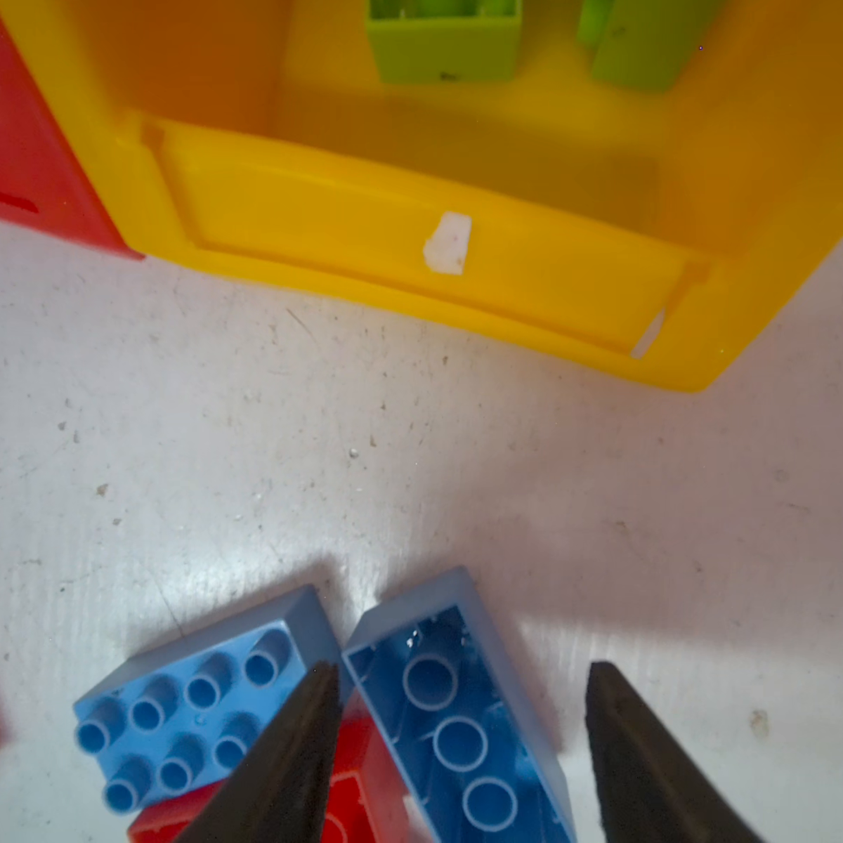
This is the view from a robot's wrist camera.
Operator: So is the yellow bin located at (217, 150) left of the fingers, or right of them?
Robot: Left.
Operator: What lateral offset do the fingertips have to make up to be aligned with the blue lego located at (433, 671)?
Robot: 0.5 cm to the left.
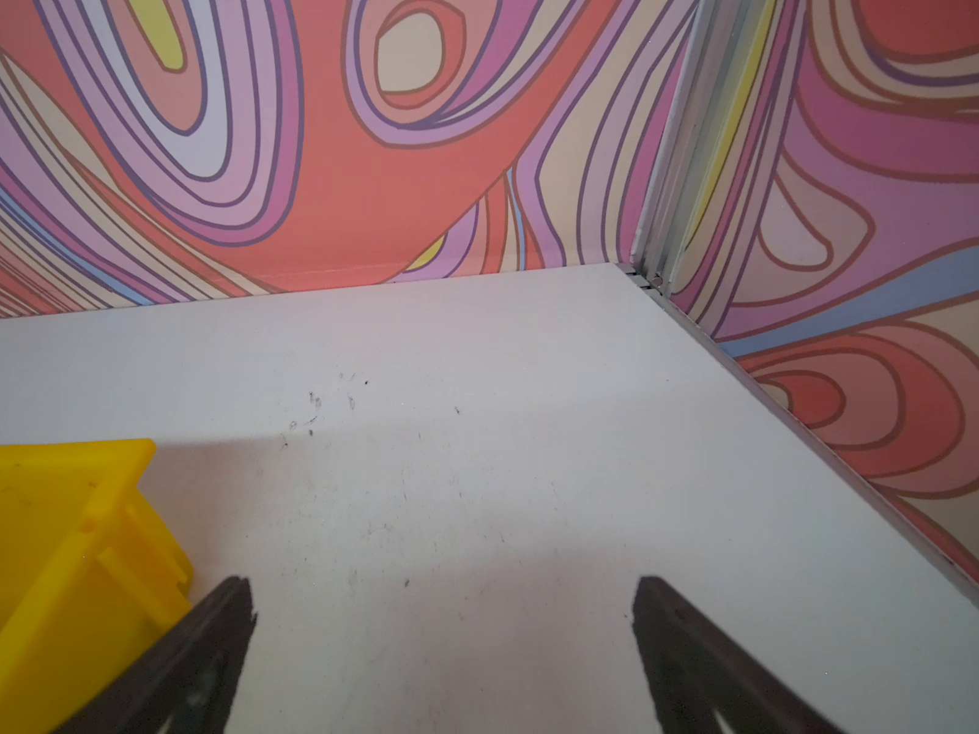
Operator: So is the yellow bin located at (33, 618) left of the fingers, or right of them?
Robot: Left.
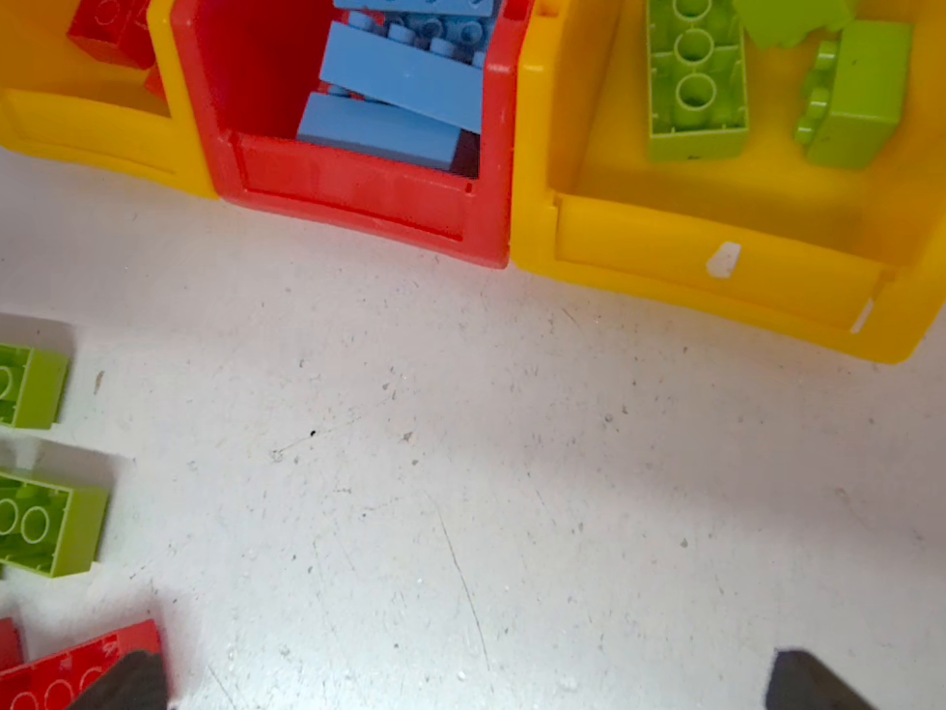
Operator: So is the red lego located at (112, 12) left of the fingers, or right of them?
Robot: Left.
